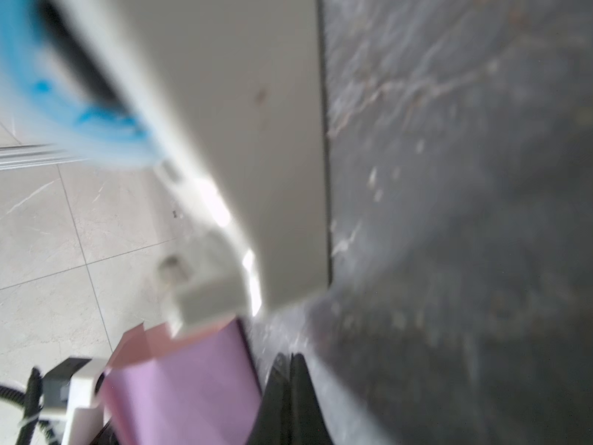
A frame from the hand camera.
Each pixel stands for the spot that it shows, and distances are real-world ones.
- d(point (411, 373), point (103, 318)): 0.82 m.
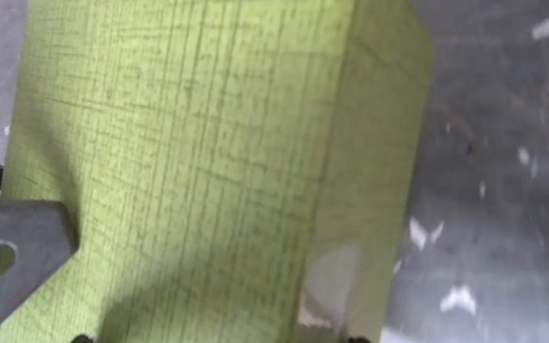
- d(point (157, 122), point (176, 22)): 0.02 m.
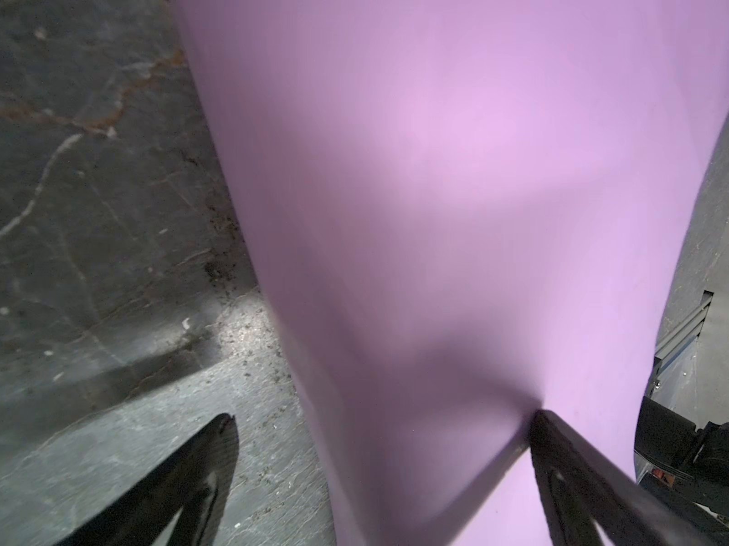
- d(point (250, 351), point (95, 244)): 0.06 m.
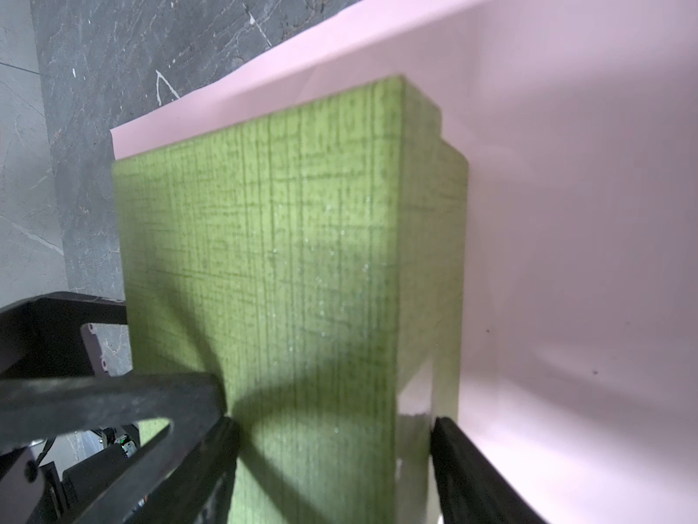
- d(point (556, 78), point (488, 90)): 0.02 m.
